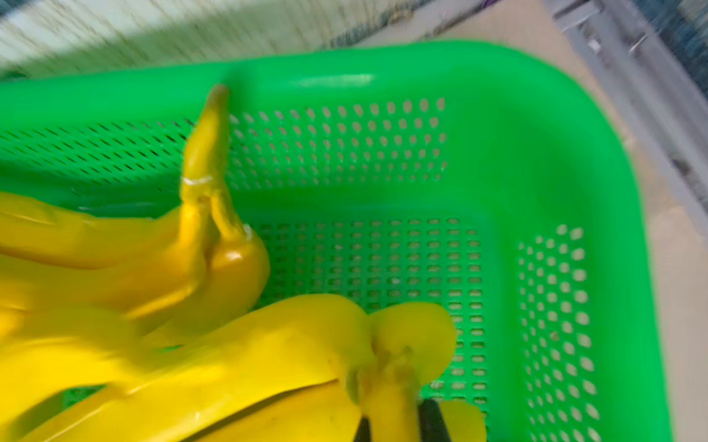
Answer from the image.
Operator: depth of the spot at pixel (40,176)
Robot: 24.3 cm
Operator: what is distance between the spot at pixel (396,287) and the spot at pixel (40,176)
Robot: 20.8 cm
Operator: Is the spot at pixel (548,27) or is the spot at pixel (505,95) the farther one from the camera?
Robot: the spot at pixel (548,27)
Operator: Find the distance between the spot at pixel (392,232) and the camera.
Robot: 22.8 cm
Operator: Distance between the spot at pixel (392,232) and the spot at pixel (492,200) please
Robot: 5.9 cm
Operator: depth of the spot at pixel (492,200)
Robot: 20.4 cm
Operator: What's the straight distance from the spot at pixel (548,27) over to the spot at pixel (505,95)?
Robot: 16.2 cm
